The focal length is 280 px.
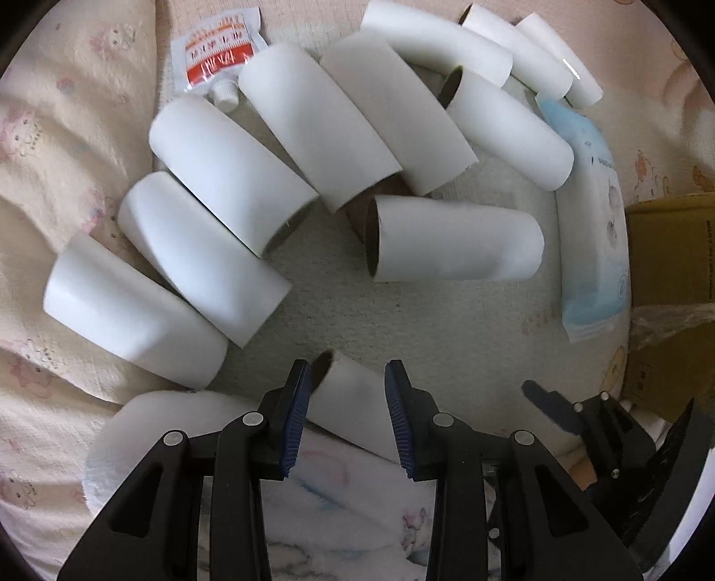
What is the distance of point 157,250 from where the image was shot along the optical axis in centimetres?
11.4

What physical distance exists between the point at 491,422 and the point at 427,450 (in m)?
0.185

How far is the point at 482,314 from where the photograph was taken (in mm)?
184

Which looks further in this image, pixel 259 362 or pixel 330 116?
pixel 259 362

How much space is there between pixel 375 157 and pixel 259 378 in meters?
0.160

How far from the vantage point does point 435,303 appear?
0.180m

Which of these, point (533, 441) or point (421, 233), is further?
point (421, 233)

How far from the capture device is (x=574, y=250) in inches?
6.40

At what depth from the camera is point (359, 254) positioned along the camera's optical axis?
171 mm

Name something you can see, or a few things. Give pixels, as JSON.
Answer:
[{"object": "white printed fleece cloth", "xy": [317, 497]}, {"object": "blue-and-white soft pack", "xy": [595, 224]}]

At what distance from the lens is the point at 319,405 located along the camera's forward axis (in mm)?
132

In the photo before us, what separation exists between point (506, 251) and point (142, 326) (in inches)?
7.59

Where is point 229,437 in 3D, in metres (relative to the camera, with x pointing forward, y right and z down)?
(0.065, -0.035, 0.041)

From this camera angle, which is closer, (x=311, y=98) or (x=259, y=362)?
(x=311, y=98)

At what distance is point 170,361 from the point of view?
0.114m

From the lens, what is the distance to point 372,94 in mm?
123

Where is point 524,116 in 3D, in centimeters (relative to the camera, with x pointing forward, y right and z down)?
(12.4, 11.4, -11.6)

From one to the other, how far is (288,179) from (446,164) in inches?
3.31
